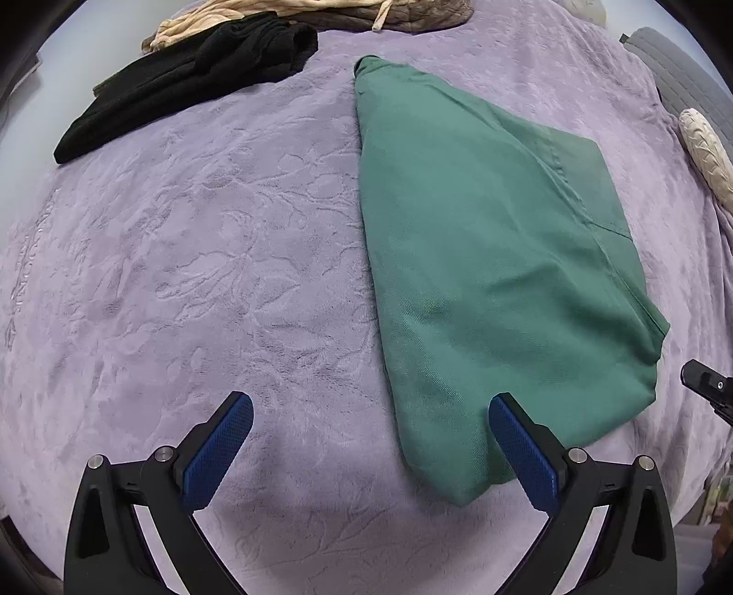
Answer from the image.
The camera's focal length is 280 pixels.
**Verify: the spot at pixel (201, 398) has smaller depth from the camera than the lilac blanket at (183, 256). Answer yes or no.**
yes

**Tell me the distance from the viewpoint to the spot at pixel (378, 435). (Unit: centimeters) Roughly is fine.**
15 cm

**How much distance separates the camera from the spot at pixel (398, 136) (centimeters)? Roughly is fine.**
17 cm

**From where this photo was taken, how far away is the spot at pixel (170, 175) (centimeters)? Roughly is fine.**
20 cm

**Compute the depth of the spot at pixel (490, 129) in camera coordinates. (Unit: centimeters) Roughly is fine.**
17 cm

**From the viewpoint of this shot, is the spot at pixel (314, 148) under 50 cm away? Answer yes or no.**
yes

